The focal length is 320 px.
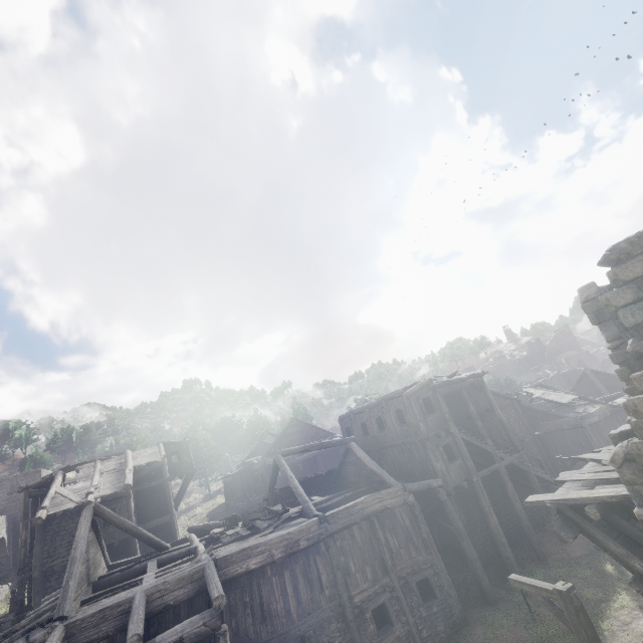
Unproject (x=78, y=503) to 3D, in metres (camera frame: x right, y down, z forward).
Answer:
(-15.75, 11.84, 20.88)

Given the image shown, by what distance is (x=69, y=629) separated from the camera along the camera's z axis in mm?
10000

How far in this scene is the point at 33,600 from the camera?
1852 centimetres

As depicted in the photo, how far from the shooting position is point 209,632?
945 cm

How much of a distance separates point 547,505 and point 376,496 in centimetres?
869

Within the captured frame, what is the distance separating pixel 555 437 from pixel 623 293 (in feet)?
84.7

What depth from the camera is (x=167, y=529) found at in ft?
86.1

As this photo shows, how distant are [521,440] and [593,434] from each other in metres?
5.50

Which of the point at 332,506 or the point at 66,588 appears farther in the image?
the point at 332,506

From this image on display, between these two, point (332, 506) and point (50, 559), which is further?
point (50, 559)

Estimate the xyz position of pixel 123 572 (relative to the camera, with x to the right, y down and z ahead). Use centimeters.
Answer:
(-895, 1131, 1451)

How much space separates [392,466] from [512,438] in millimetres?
8080

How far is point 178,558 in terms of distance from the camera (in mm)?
15367

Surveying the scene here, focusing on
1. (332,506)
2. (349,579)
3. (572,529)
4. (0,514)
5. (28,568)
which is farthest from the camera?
(0,514)

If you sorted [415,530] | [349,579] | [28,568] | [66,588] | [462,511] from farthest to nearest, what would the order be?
[28,568]
[462,511]
[415,530]
[349,579]
[66,588]

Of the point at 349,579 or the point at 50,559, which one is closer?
the point at 349,579

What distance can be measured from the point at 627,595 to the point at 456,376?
1169 centimetres

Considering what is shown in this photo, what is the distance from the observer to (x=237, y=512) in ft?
105

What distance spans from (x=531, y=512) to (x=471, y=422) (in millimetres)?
6655

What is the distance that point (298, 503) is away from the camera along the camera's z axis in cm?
1991

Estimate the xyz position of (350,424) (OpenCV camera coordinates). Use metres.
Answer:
(2.23, 8.04, 25.09)

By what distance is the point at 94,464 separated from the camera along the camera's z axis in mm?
25734

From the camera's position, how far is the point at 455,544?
19.8m
